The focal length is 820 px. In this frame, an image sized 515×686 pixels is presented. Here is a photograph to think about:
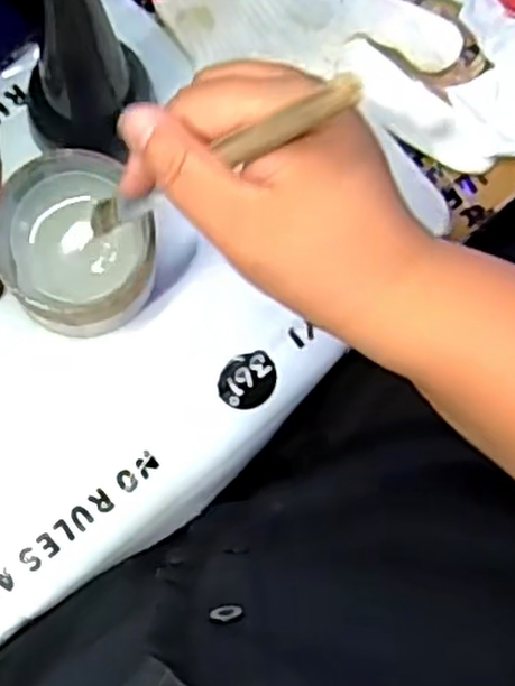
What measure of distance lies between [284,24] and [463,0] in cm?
10.1

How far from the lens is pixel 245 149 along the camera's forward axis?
0.297m

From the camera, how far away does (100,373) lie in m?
0.443

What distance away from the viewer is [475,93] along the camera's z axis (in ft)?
1.621

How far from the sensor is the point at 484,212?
49.1 centimetres

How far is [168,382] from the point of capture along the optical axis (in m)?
0.446

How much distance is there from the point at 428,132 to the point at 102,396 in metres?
0.229

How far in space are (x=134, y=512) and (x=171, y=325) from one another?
0.104 metres

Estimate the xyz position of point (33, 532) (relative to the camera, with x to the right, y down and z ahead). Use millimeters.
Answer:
(-121, 102, 420)

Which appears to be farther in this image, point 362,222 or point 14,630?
point 14,630

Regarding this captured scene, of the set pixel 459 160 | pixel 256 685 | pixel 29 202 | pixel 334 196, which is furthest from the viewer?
pixel 459 160

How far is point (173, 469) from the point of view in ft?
1.440

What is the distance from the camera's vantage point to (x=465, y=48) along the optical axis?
503 millimetres

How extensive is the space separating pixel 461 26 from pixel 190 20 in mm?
151

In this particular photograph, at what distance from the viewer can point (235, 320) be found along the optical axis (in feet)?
1.485

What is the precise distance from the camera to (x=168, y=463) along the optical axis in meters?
0.438

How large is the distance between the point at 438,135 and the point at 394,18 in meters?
0.071

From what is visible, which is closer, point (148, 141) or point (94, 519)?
point (148, 141)

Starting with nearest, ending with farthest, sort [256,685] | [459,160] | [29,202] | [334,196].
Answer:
[256,685] → [334,196] → [29,202] → [459,160]

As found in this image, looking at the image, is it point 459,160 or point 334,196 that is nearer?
point 334,196

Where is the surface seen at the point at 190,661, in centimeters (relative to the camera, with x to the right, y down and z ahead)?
(-2.3, 10.8, 26.7)

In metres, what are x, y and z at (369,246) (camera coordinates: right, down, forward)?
(0.037, -0.033, 0.303)
